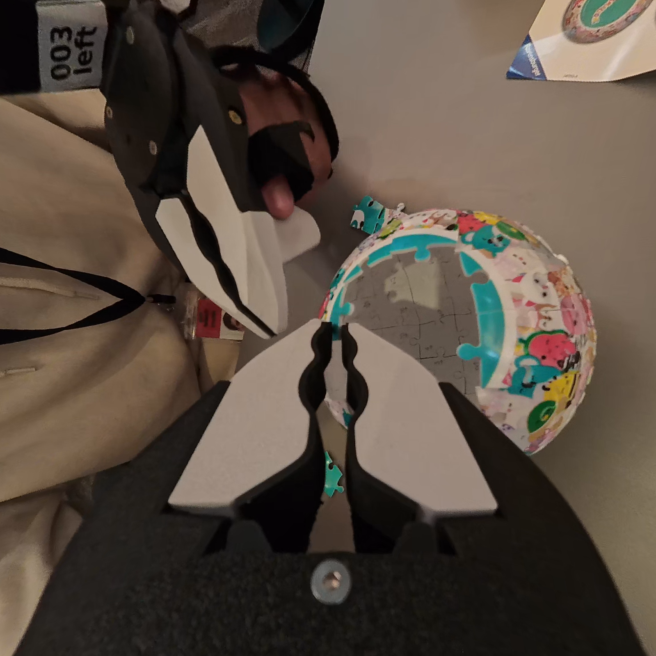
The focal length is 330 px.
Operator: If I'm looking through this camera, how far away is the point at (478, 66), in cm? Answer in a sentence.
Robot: The point at (478, 66) sits 26.0 cm from the camera.
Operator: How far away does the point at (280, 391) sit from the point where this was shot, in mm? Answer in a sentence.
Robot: The estimated depth of the point at (280, 391) from the camera is 90 mm.
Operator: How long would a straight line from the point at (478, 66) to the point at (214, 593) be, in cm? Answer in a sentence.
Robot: The distance of the point at (478, 66) from the point at (214, 593) is about 34.1 cm.
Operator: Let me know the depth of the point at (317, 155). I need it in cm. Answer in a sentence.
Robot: The distance from the camera to the point at (317, 155) is 20.7 cm.
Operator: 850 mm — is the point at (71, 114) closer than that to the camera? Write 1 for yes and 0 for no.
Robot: 1
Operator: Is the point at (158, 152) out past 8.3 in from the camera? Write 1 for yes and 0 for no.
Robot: 0
